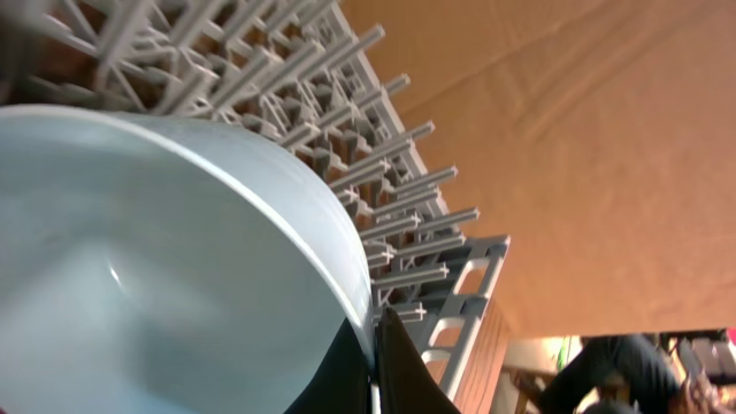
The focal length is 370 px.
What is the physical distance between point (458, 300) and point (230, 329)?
0.261m

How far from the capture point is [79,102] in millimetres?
221

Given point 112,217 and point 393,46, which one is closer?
point 112,217

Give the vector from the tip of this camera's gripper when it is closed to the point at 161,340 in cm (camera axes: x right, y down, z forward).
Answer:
(-7.5, 1.6, 4.3)

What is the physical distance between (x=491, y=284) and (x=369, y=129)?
0.210 m

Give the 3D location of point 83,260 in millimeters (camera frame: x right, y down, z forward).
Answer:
(-96, 19, 126)

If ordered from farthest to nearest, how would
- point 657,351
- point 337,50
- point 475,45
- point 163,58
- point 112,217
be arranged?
1. point 657,351
2. point 475,45
3. point 337,50
4. point 163,58
5. point 112,217

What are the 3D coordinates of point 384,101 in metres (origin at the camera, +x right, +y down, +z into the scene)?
(0.024, -0.122, 0.442)

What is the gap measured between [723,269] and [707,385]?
1.740 m

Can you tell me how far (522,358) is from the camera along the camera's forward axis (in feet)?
7.132

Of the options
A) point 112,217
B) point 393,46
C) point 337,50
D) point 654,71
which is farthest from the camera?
point 393,46

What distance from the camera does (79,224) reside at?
0.395 feet

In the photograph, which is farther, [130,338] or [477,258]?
[477,258]

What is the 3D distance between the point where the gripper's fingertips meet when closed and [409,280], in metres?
0.254

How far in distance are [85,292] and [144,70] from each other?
0.602 ft

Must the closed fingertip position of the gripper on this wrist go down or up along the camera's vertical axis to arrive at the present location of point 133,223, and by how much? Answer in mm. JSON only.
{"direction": "up", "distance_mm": 28}

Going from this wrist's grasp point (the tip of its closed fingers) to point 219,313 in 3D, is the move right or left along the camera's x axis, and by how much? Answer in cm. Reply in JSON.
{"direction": "left", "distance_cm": 5.6}

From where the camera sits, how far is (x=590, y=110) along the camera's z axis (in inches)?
15.65

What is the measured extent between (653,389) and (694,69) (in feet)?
5.751

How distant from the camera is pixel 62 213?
115 mm

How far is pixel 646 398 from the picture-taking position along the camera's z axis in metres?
1.569

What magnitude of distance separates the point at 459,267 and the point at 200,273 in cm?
32.3

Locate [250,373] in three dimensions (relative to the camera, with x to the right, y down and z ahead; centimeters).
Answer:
(-4.3, 6.3, 13.9)

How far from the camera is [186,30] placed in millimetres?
266

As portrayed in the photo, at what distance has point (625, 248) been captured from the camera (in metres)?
0.450

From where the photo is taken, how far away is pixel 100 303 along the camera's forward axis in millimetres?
130

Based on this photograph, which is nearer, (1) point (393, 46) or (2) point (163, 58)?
(2) point (163, 58)
